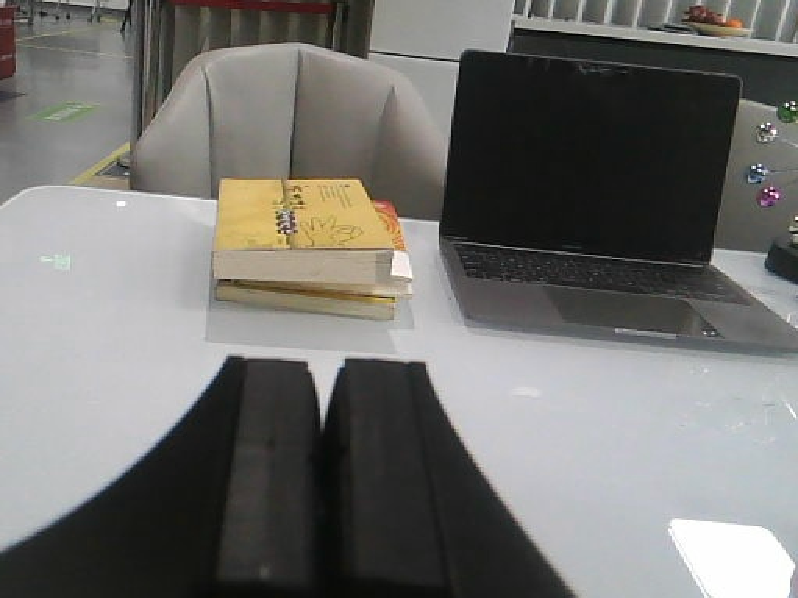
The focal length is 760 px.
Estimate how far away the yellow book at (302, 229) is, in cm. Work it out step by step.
Real span: about 14.4 cm
Endpoints: (215, 227), (388, 232)
Apparent span = sqrt((388 - 215)^2 + (232 - 227)^2) = 173 px
Depth = focal length * real span / apparent span = 760 * 14.4 / 173 = 63.3 cm
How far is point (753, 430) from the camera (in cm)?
52.9
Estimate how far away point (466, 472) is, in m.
0.087
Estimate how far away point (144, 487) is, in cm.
8.1
